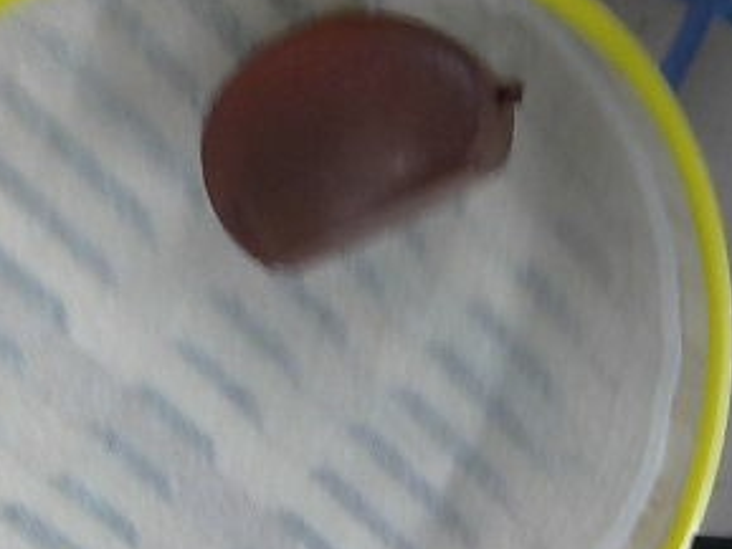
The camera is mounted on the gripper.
The spot at pixel <226, 307> sits 10.8 inches from the camera.
Comparing the spot at pixel <214, 279> and the spot at pixel <457, 535>, the more distant object is the spot at pixel <457, 535>.
The picture puts the spot at pixel <609, 297> at a depth of 11.9 inches.
The distance between the lens and the spot at pixel <229, 271> is 10.6 inches.
